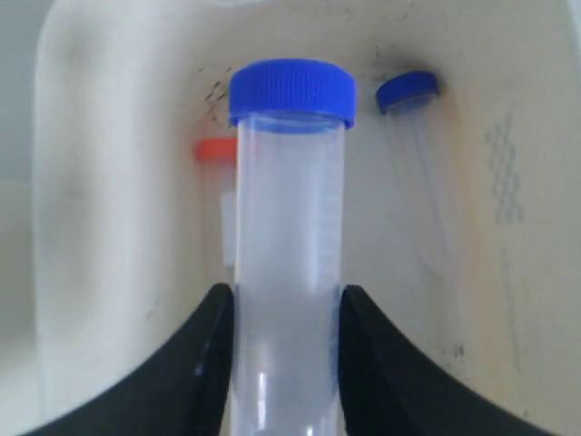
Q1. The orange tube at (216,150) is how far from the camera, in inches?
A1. 10.7 in.

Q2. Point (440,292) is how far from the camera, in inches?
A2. 10.3 in.

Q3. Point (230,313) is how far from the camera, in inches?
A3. 4.0 in.

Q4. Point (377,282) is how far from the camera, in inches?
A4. 10.6 in.

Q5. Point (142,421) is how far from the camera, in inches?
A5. 2.4 in.

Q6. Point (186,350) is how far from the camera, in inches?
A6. 3.3 in.

